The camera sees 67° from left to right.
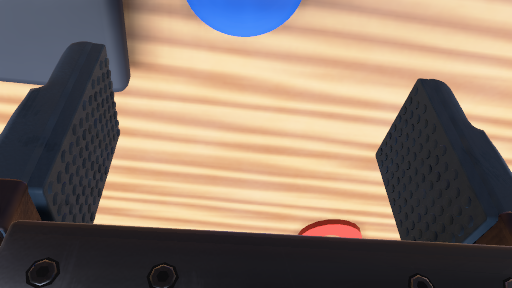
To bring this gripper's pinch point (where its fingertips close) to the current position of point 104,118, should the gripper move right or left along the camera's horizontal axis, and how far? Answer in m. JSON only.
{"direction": "left", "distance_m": 0.047}

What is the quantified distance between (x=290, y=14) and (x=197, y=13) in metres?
0.052

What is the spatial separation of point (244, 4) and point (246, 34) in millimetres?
19

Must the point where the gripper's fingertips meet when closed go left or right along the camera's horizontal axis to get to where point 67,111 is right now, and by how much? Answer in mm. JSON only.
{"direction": "left", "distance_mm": 46}

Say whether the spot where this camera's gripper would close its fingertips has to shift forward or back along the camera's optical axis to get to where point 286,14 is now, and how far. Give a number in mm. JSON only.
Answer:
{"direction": "forward", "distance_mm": 85}

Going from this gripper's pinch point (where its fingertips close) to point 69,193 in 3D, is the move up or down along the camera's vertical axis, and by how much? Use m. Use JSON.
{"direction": "down", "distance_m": 0.024}

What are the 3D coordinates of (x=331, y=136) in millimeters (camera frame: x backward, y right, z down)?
(-301, 59, -6)

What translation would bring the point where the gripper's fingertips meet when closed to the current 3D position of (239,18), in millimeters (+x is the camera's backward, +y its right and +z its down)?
(-85, -11, -57)

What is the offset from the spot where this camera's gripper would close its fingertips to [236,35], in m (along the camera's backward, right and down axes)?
(-0.096, -0.013, -0.051)

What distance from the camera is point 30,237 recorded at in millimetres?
62

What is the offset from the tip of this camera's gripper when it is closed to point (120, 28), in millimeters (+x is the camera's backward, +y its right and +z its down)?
(-71, -72, -48)

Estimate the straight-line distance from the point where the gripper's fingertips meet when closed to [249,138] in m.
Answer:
0.170

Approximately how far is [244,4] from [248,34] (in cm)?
1.9

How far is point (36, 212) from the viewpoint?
0.265ft

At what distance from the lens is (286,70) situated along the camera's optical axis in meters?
0.254

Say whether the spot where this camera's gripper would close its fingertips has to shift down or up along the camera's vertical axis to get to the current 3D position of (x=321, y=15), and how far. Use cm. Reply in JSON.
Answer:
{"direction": "up", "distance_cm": 6.2}

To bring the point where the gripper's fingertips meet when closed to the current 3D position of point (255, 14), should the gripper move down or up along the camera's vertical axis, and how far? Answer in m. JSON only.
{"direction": "up", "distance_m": 0.059}

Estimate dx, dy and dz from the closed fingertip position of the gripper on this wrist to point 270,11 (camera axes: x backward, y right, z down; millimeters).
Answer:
(-83, 7, -60)

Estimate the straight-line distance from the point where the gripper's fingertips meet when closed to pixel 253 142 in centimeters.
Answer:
17.4

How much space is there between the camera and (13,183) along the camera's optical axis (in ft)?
0.243
